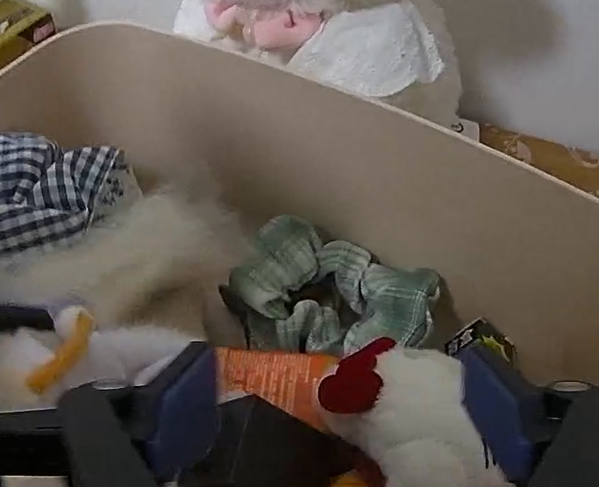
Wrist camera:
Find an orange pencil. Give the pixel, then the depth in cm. not in this picture
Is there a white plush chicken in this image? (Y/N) Y
